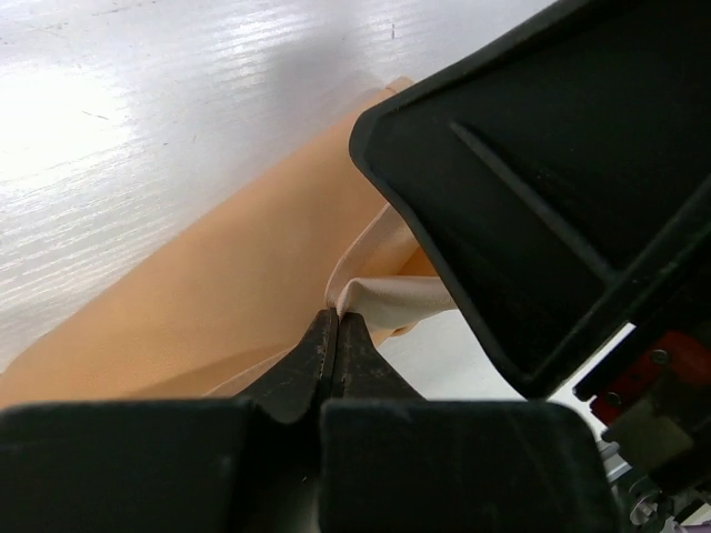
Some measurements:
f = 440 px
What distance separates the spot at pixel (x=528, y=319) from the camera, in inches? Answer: about 3.3 inches
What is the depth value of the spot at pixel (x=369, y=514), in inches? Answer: about 1.1 inches
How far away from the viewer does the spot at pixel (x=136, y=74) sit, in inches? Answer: about 5.7 inches
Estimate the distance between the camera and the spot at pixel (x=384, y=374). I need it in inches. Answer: about 3.5 inches
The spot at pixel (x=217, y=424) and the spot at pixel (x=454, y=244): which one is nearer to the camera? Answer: the spot at pixel (x=217, y=424)
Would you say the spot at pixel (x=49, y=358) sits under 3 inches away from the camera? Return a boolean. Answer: false
